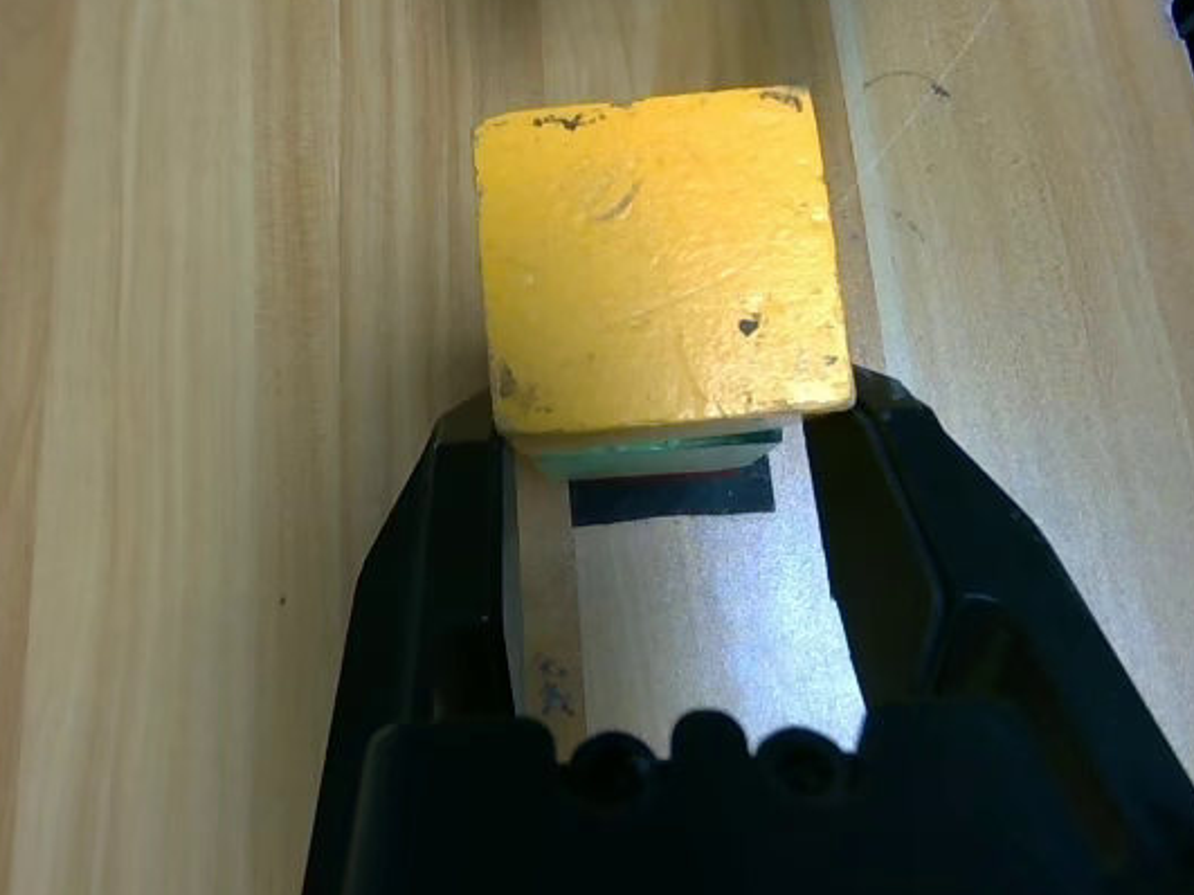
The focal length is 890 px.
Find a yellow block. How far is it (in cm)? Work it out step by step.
Position in the image: (664, 295)
Opposite edges: (484, 286), (835, 252)
Size in the image = √((835 - 484)² + (286 - 252)²) = 353 px
Actual size ≈ 4.2 cm
Depth = focal length · actual size / size in the image = 890 · 4.2 / 353 = 10.6 cm
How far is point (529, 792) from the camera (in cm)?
6.0
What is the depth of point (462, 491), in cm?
9.9
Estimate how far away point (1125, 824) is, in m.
0.06
